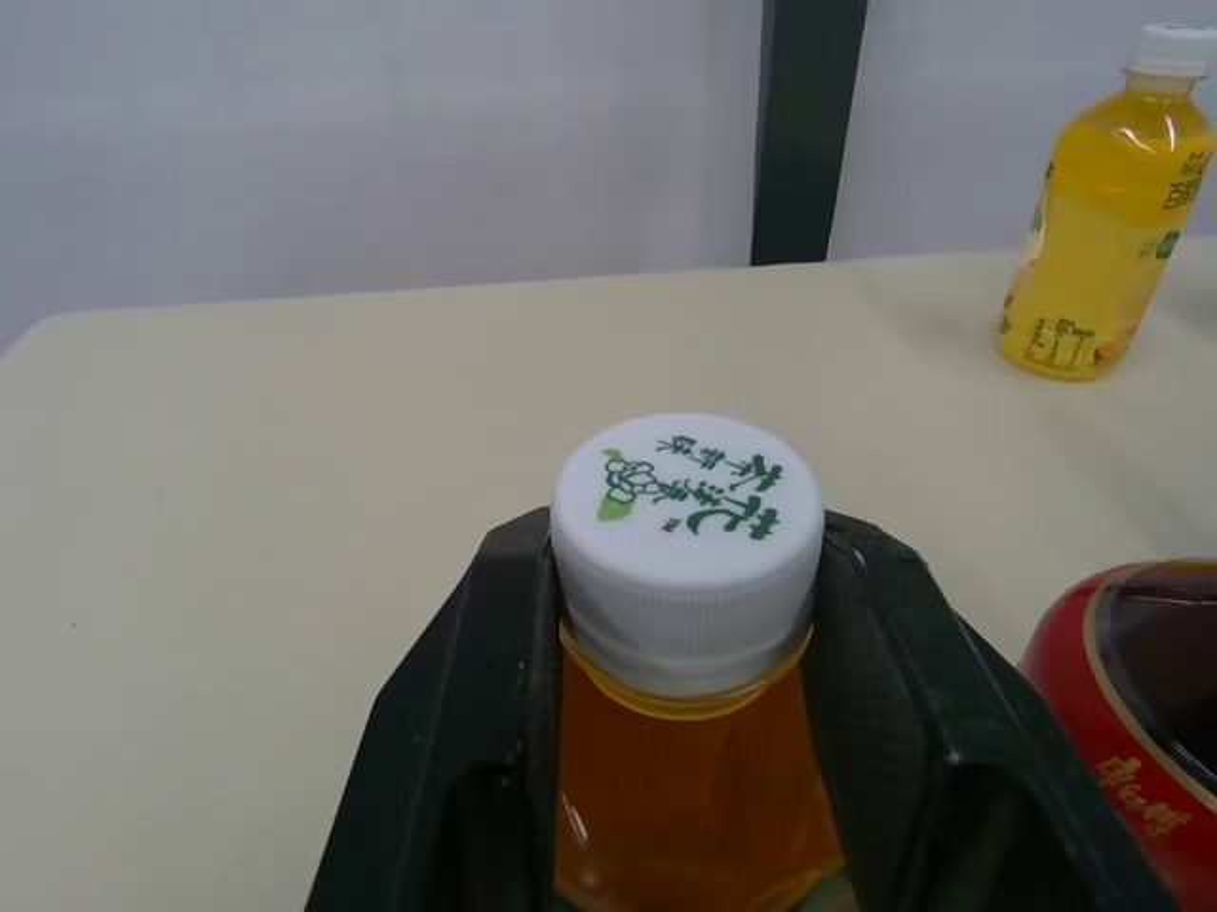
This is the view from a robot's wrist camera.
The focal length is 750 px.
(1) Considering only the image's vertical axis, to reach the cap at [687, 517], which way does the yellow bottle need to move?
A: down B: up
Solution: A
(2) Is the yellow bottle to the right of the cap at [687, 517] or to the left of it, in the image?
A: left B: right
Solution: B
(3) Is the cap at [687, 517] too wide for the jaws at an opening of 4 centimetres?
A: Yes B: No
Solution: B
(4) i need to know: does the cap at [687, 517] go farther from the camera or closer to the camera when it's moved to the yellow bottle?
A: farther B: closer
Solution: A
